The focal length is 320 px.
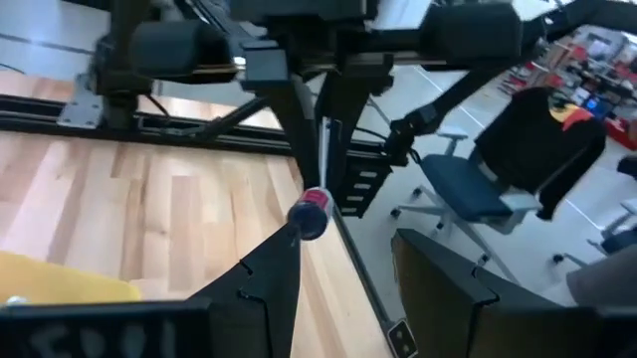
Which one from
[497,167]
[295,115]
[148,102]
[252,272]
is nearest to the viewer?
[252,272]

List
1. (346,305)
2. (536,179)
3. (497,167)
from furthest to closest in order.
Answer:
(497,167) → (536,179) → (346,305)

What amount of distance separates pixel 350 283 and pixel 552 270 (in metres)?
2.375

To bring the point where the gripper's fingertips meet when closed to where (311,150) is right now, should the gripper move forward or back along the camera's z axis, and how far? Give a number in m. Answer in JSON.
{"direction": "forward", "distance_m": 0.070}

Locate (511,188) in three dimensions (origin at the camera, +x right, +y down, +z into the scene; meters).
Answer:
(1.092, 0.037, 1.844)

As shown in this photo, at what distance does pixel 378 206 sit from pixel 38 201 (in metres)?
1.870

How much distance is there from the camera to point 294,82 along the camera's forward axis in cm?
16.2

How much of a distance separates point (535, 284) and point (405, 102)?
7.410 ft

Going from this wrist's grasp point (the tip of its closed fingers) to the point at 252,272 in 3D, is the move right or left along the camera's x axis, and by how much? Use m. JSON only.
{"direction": "left", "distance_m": 0.025}

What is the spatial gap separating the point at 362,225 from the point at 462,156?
2.859 ft

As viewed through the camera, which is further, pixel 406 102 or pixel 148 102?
pixel 406 102

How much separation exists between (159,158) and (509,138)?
1.866m

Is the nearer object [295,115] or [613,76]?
[295,115]

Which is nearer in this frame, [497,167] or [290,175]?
[290,175]

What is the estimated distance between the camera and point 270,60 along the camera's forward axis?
0.161 metres

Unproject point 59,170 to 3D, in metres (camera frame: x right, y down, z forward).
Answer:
(-0.387, -0.017, 0.470)

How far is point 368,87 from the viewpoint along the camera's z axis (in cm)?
16.2

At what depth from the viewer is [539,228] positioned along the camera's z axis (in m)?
2.606

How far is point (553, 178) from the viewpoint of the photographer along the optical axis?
1.669 meters

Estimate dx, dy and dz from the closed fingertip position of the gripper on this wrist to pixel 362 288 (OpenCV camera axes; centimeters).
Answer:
(5.4, 14.6, 38.7)

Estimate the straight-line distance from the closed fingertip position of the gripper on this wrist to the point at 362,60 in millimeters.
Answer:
98

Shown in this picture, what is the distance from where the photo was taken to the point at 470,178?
1906 mm

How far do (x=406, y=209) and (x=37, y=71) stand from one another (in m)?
2.485

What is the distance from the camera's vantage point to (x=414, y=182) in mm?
2487

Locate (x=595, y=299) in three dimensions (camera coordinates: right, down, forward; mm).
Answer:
(680, 292, 790)

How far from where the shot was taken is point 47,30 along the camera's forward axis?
2379mm

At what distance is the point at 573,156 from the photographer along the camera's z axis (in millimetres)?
1568
